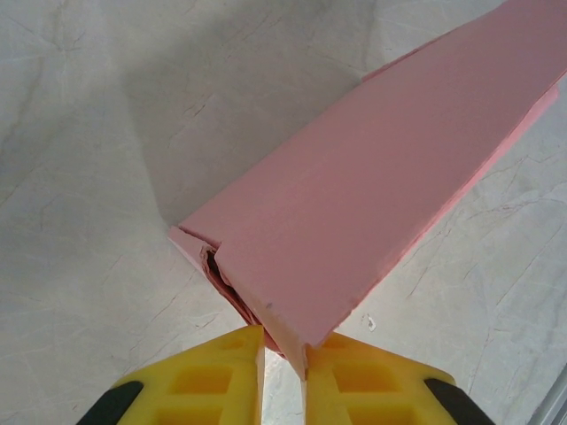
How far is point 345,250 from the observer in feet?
0.236

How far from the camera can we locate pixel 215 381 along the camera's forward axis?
0.071m

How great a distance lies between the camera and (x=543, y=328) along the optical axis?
0.280m

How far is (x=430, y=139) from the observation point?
3.52 inches

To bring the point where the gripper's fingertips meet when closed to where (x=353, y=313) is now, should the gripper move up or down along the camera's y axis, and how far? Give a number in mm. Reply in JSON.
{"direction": "down", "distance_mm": 29}

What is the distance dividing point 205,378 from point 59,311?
13.1 centimetres

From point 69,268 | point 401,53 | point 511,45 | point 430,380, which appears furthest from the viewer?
point 401,53

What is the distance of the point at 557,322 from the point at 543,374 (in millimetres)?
44

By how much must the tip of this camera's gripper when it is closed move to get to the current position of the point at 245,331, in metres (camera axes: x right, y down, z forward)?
(-0.009, -0.006, -0.008)

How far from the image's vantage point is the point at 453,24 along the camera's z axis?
255 mm

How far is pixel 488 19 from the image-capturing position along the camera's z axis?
12.9cm

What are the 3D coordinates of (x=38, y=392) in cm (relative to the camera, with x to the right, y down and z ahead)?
(-11.3, 8.4, 16.2)

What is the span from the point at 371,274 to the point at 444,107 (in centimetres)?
6.1

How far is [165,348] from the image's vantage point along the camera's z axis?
18.1cm

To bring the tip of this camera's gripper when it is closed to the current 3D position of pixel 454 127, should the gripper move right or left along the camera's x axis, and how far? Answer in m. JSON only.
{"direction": "right", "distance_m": 0.045}

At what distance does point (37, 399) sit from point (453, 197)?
0.196m

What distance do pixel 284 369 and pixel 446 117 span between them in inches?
6.55

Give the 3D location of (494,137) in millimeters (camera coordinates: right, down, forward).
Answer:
(51, -18, 81)

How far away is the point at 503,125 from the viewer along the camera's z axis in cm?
8.3

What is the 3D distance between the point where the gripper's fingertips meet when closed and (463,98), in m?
0.085

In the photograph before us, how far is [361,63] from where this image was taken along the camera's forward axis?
0.744 feet

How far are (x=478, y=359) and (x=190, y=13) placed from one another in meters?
0.302

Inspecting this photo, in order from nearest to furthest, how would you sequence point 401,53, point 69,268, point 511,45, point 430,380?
point 430,380
point 511,45
point 69,268
point 401,53

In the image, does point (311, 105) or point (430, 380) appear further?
point (311, 105)

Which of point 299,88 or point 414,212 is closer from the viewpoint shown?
point 414,212

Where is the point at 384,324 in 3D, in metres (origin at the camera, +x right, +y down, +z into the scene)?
(0.070, 0.073, 0.228)

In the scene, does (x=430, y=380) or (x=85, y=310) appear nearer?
(x=430, y=380)
